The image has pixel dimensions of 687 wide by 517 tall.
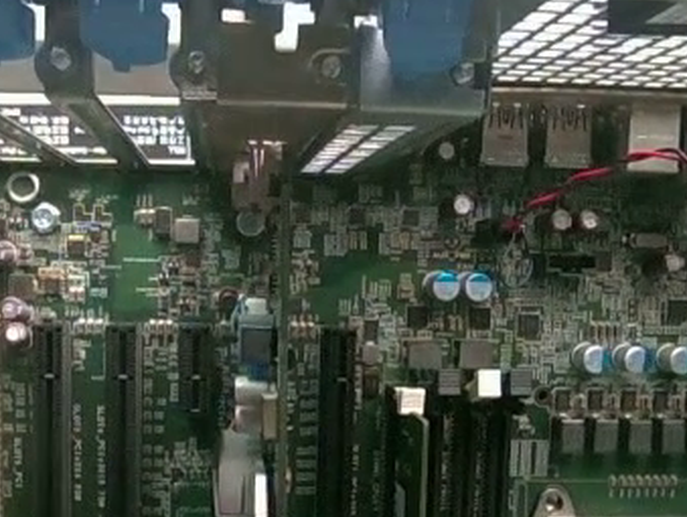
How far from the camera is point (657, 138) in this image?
218mm

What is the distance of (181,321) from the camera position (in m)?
0.227

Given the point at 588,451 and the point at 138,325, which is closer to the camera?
the point at 138,325

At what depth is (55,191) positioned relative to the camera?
8.75 inches

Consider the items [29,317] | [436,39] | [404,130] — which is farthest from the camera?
[29,317]

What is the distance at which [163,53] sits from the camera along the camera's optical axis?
11.6 cm

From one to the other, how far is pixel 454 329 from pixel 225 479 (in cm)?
10.0

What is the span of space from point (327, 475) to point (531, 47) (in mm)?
130

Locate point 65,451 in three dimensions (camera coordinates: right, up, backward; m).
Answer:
(-0.080, -0.055, -0.220)

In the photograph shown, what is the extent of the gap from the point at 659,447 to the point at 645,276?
0.168 ft

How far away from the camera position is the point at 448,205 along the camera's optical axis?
0.237 meters

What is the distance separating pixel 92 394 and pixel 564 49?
15.2 centimetres

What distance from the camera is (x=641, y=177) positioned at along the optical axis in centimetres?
24.4

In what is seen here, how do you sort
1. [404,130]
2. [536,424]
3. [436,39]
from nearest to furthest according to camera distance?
[436,39]
[404,130]
[536,424]

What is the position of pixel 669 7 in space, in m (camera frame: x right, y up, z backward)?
(0.038, 0.029, -0.100)

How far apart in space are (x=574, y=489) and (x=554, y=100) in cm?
11.6

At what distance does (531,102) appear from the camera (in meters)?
0.220

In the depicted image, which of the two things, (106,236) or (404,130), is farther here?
(106,236)

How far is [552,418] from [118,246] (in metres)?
0.138

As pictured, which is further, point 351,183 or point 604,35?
point 351,183

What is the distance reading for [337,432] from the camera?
23.1 centimetres

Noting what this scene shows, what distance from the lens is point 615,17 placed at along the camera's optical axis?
0.111 metres

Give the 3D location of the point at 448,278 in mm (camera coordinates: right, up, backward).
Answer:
(30, -6, -232)
